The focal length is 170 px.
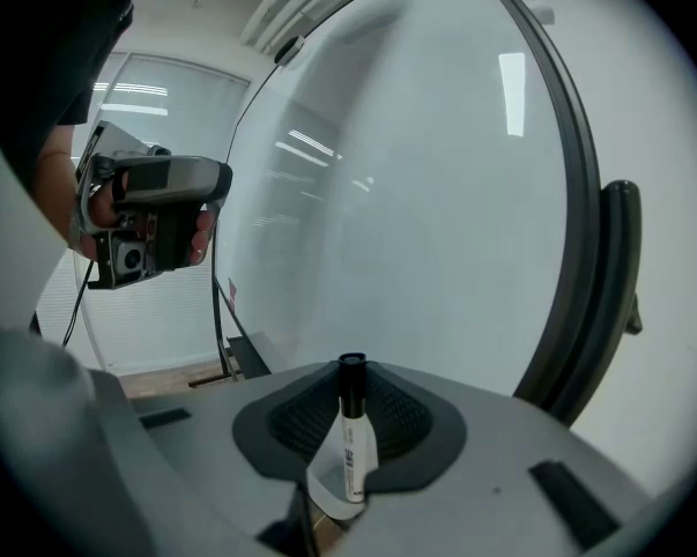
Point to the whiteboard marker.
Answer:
(347,450)

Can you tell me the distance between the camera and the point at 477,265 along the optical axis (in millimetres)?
87

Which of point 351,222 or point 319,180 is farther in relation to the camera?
point 319,180

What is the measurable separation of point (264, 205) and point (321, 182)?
0.602 feet

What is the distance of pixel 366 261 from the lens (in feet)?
0.471

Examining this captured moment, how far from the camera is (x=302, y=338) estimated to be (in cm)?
22.2

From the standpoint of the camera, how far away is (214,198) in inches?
3.64

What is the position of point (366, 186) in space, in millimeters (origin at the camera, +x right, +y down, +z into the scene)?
(16, -79, 139)

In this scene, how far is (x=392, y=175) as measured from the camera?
0.121 metres

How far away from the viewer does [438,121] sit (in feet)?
0.298

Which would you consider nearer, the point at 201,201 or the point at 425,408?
the point at 425,408

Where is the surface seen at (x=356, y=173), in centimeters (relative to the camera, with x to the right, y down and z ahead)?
(0.7, -9.6, 14.6)

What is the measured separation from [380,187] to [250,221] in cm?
34.9

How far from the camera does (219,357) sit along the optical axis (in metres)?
1.179

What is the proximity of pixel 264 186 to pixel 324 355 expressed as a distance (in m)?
0.326

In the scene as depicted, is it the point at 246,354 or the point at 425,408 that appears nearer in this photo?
the point at 425,408

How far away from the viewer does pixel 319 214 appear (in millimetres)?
184

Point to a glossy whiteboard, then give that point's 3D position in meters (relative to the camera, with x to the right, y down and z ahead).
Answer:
[432,200], at (0.056, -0.051, 0.103)

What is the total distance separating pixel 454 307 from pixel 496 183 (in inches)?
3.12
